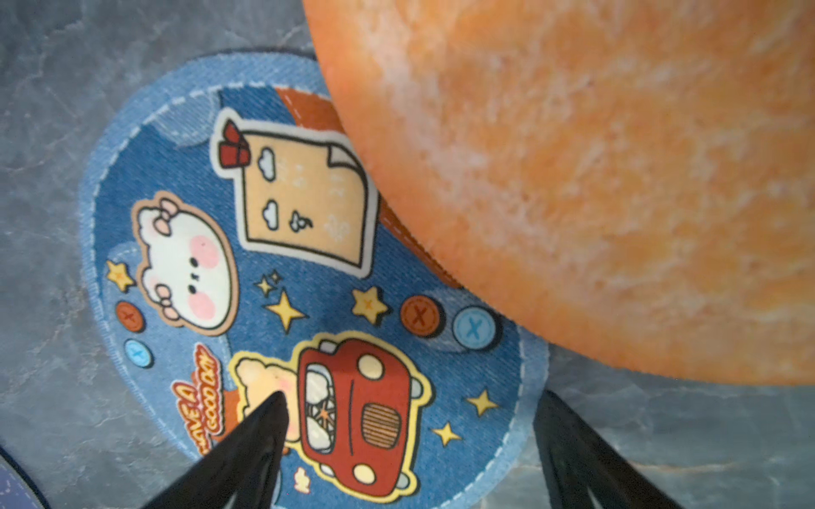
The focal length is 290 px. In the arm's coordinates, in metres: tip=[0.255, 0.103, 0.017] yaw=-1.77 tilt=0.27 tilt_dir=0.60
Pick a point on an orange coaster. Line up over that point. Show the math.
Orange coaster: pixel (584, 145)
Going straight down, the gripper lands at: (412, 398)
Offset right in the picture ≈ 0.040 m
Offset up in the picture ≈ 0.079 m
Picture right, in the arm's axes = (cos(yaw), sin(yaw)) = (cos(-1.77), sin(-1.77)) = (-0.198, -0.980)
Picture up, in the arm's axes = (-sin(yaw), cos(yaw)) = (0.980, -0.198)
Move = offset right × picture right + offset up × picture up = 0.040 × (-0.198, -0.980) + 0.079 × (0.980, -0.198) = (0.070, -0.055) m
New position = tip + move = (0.255, 0.103) + (0.070, -0.055) = (0.325, 0.048) m
Length of the move = √(0.070² + (-0.055)²) = 0.089 m
Lined up already (within 0.02 m)? 0.089 ≥ 0.02, so no
